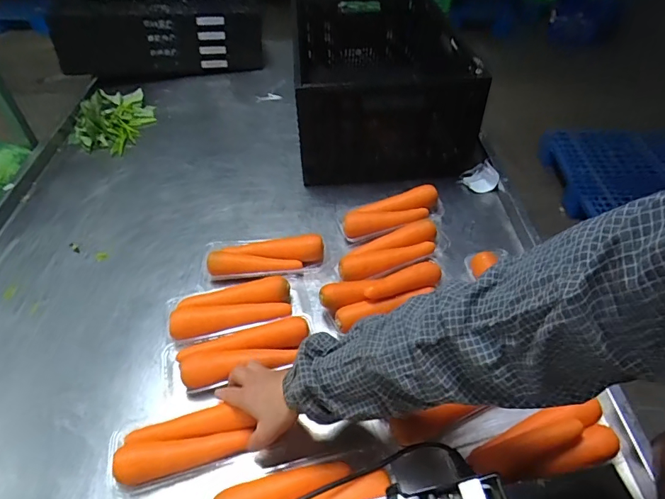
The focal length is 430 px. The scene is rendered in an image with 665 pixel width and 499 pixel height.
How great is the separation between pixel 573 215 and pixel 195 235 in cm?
182.4

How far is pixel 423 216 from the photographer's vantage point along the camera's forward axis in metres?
0.915

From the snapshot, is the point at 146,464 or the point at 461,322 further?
the point at 146,464

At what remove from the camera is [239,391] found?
1.919 feet

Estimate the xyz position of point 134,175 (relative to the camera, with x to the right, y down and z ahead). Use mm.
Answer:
(-462, -174, 1027)

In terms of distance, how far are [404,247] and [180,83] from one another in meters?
0.950

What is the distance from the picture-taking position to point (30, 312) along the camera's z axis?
2.560 ft

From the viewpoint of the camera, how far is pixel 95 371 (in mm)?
678

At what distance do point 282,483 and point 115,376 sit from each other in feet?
1.036

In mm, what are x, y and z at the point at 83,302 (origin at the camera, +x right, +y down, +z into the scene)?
(-445, 94, 786)

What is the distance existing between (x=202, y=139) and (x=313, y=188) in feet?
1.138

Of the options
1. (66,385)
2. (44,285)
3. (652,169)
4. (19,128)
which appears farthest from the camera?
(652,169)

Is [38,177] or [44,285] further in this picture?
[38,177]

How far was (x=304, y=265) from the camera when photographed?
2.697 ft

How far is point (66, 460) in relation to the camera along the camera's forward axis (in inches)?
23.32

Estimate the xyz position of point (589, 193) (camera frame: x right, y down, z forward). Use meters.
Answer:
(1.204, -0.264, 1.985)

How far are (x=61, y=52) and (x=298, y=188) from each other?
2.883ft

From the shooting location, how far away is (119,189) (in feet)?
3.251

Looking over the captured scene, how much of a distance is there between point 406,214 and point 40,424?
0.710 meters

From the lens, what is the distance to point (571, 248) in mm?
325

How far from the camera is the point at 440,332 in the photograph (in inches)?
15.94

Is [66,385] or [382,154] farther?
[382,154]

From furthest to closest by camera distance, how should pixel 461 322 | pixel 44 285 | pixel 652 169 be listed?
pixel 652 169 > pixel 44 285 > pixel 461 322
